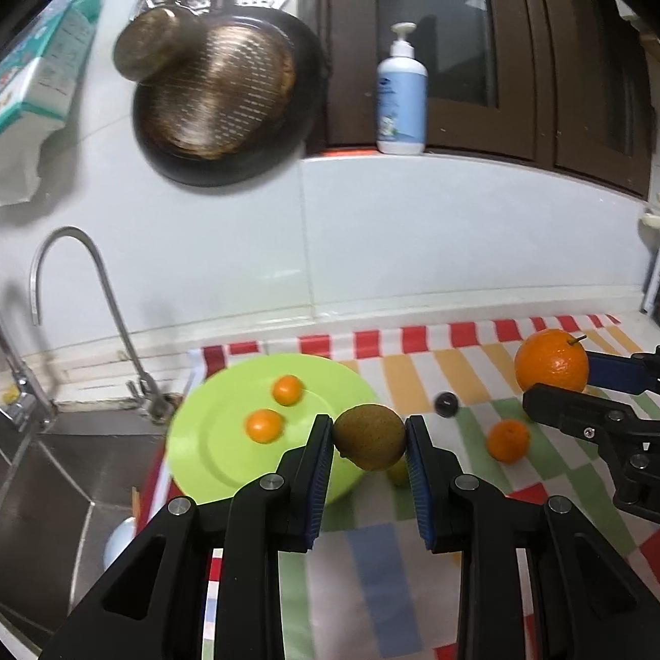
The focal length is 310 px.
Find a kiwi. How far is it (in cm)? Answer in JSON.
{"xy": [367, 434], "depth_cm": 10.9}
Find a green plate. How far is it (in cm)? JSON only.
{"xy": [212, 459], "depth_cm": 26.1}
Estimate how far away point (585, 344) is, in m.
0.42
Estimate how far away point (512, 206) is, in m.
0.37
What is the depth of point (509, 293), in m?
0.45
